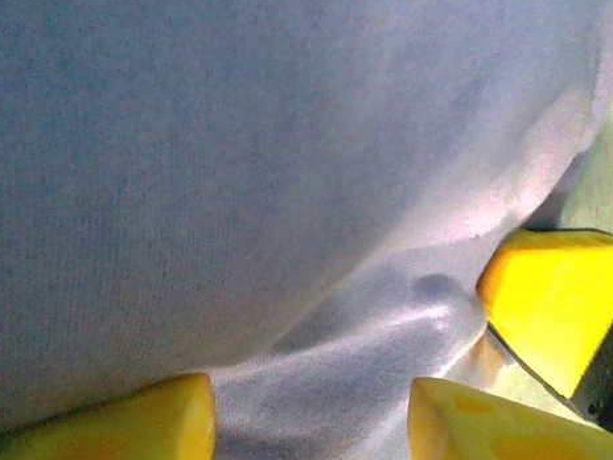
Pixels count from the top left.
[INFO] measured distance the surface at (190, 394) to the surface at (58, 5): 59 mm
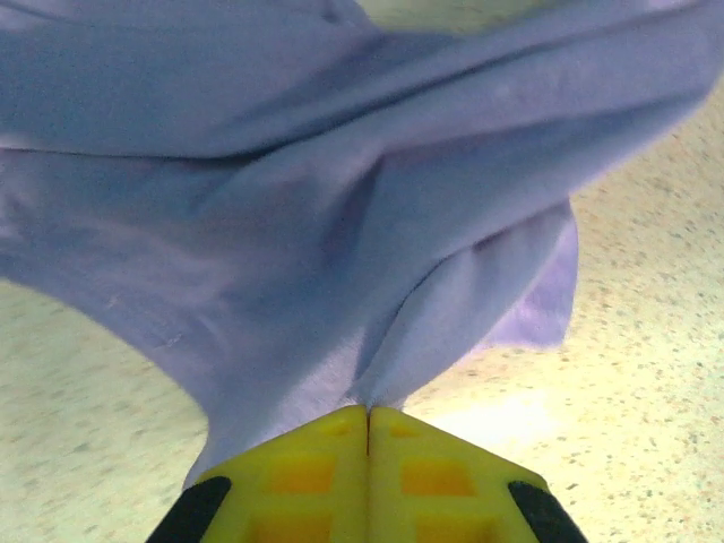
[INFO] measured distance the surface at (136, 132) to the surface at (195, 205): 44 mm
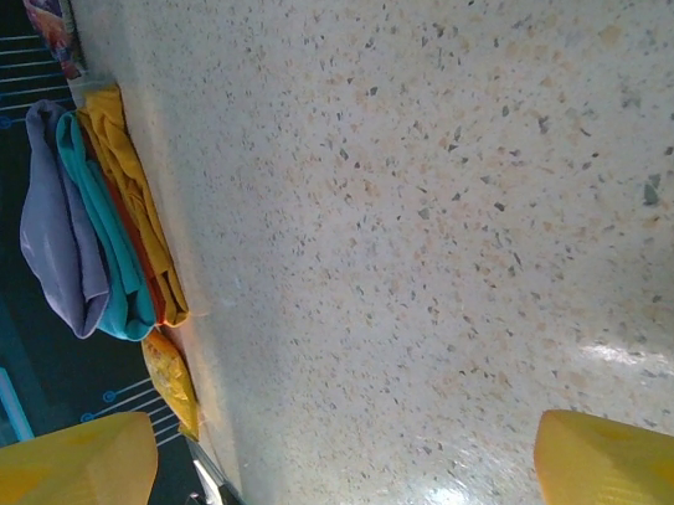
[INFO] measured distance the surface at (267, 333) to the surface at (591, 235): 220 mm
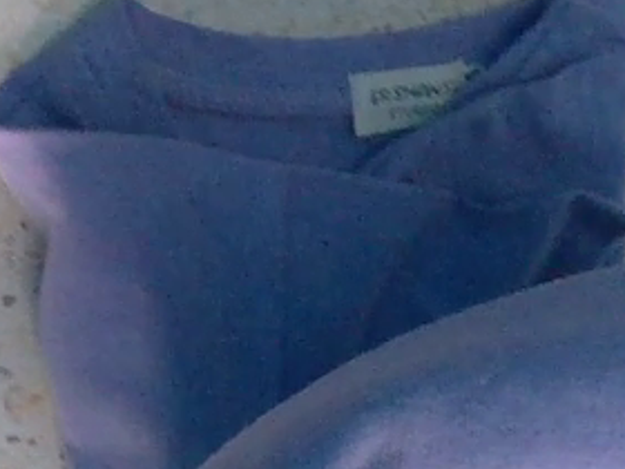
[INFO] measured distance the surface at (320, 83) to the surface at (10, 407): 112 mm
